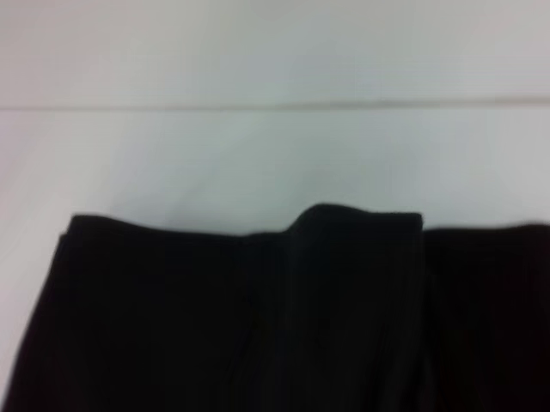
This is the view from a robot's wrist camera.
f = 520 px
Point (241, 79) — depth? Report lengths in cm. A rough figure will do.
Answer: 41
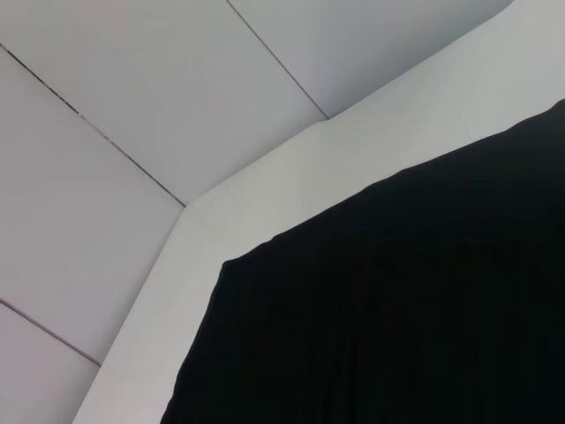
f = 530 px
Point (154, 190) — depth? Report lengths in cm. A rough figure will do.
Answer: 115
